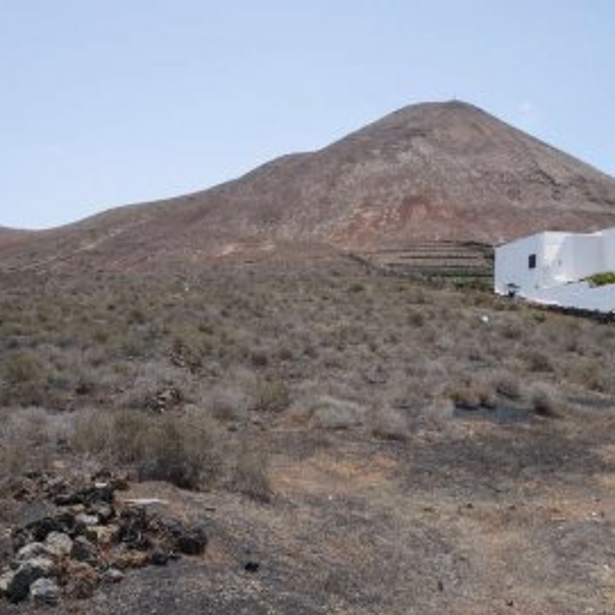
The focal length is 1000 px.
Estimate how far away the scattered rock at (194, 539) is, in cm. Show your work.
Edge pixels: (175, 541), (209, 541)
True size: about 30.4 cm
Size in the image = 209 - 175 = 34 px
Depth = focal length * true size / size in the image = 1000 * 30.4 / 34 = 894.1 cm
